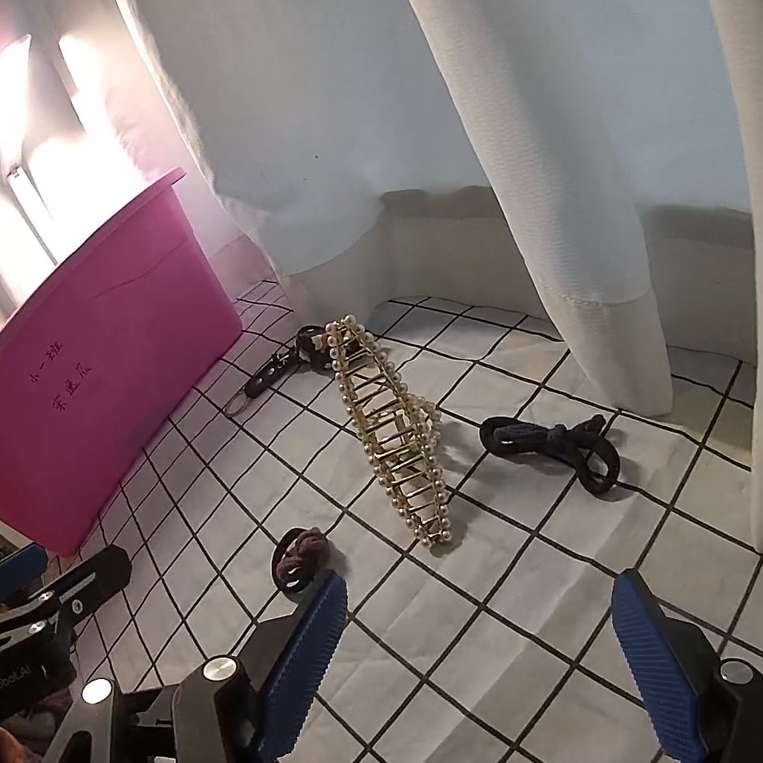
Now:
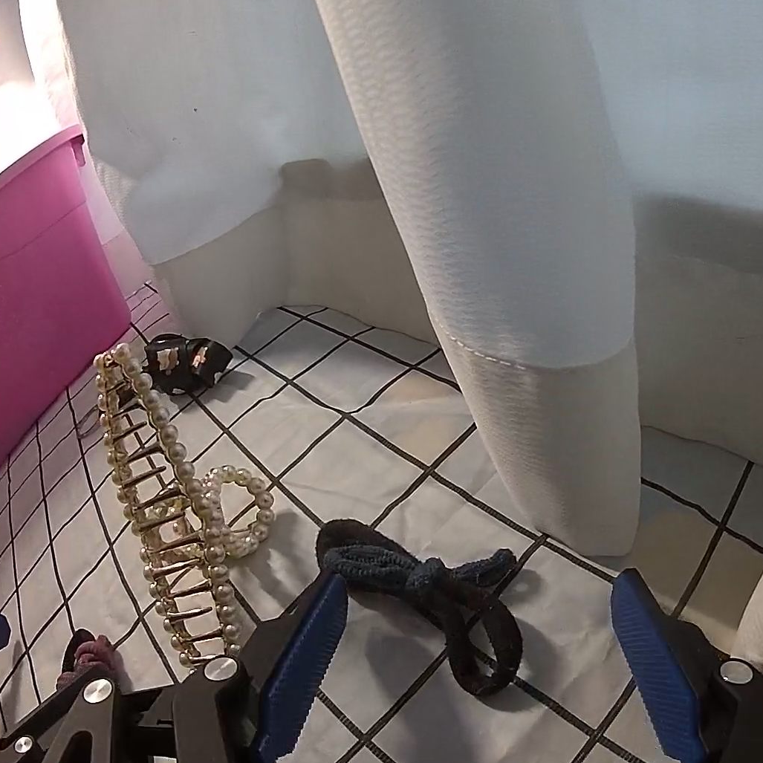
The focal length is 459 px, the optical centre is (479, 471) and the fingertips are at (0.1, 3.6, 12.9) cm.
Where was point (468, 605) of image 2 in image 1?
[584, 446]
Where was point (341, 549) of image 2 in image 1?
[501, 428]
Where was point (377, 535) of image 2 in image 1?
[519, 421]
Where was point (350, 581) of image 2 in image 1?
[512, 445]
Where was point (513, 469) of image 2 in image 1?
[598, 369]
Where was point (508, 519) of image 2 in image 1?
[596, 404]
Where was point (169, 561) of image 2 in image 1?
[388, 448]
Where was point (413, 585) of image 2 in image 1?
[551, 439]
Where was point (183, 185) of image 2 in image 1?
[313, 213]
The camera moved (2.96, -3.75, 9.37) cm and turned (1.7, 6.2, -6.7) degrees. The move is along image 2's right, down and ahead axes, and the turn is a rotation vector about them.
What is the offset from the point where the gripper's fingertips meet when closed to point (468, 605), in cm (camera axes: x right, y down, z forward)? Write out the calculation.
Match in image 1: (584, 446)
Lens distortion: small
With the camera's turn undone = (584, 446) rotated by (-1.7, -6.2, 6.7) degrees = (534, 469)
Disparity in y = 469 - 605 = -136 px
Pixels from centre = 469 - 471 = -2 px
Depth = (focal length · move down - pixels from centre · move ahead) / disparity = (459 · (-3.75) - (-2) · 9.37) / (-136) = (-1721.25 - (-18.74)) / (-136) = -1702.51 / (-136) = 12.5 cm
Right of the camera ≈ -0.3 cm
Down from the camera ≈ 3.8 cm
From the fingertips = (right, down, depth) - fingertips = (-0.3, 3.8, 12.5) - (0.1, 3.6, 12.9) = (-0.4, 0.2, -0.4) cm
Between the fingers? yes
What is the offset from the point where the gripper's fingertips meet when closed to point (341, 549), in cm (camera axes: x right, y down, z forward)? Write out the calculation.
Match in image 1: (501, 428)
Lens distortion: small
With the camera's turn undone = (501, 428) rotated by (-1.7, -6.2, 6.7) degrees = (455, 442)
Disparity in x = 455 - 341 = 114 px
Pixels from centre = 455 - 479 = -24 px
Depth = (focal length · move right - pixels from centre · move ahead) / disparity = (459 · 2.96 - (-24) · 9.37) / 114 = (1358.64 - (-224.88)) / 114 = 1583.52 / 114 = 13.9 cm
Right of the camera ≈ -4.4 cm
Down from the camera ≈ 2.5 cm
From the fingertips = (right, down, depth) - fingertips = (-4.4, 2.5, 13.9) - (0.1, 3.6, 12.9) = (-4.5, -1.1, 1.0) cm
Between the fingers? maybe
